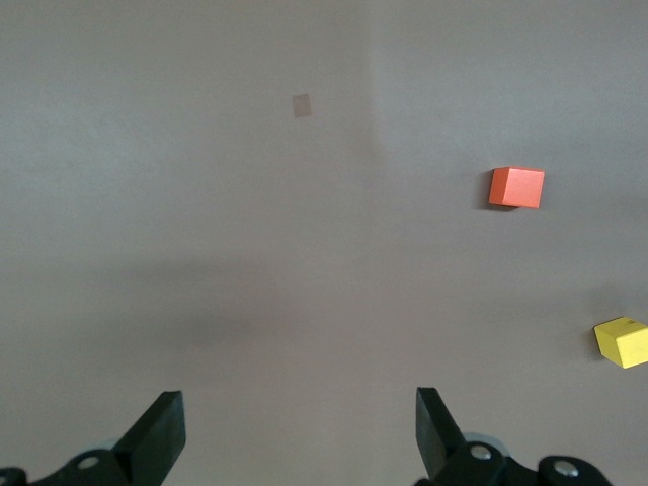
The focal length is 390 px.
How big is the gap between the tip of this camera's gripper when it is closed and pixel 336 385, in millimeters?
466

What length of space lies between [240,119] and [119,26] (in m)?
0.202

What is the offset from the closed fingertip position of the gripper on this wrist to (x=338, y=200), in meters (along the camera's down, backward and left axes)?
(-0.129, -0.398, -0.027)

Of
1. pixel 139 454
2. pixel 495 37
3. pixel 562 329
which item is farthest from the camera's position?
pixel 562 329

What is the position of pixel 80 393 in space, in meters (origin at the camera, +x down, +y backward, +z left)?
(0.228, -0.607, 0.385)

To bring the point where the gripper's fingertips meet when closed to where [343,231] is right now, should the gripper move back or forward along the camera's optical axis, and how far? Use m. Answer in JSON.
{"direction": "forward", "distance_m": 0.405}

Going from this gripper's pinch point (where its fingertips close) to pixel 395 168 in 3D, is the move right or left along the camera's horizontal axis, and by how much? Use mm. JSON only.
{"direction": "right", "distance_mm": 107}

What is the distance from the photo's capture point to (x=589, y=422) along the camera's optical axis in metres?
0.615

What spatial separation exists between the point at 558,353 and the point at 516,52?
446mm

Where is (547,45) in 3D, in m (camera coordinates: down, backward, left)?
(-0.276, -0.530, -0.300)

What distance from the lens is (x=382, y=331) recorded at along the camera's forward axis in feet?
1.943

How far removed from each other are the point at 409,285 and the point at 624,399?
0.390 meters

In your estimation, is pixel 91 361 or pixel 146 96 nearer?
pixel 146 96

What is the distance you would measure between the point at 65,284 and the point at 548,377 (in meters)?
0.749

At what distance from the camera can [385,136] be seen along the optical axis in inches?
21.61

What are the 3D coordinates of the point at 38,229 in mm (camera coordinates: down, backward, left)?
(-27, -568, 422)

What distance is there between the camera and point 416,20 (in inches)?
20.69

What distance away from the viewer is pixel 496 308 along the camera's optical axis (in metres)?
0.587

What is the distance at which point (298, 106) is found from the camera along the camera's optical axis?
0.543 metres

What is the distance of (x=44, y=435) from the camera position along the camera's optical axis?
0.617 metres

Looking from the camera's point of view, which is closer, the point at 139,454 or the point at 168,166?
the point at 139,454

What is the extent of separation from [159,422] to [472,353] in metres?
0.555

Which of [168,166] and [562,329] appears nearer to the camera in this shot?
[168,166]

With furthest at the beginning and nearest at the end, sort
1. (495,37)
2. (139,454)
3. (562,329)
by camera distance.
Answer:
(562,329), (495,37), (139,454)

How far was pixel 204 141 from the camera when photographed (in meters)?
0.550

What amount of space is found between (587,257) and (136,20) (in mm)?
721

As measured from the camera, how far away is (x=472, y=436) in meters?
0.614
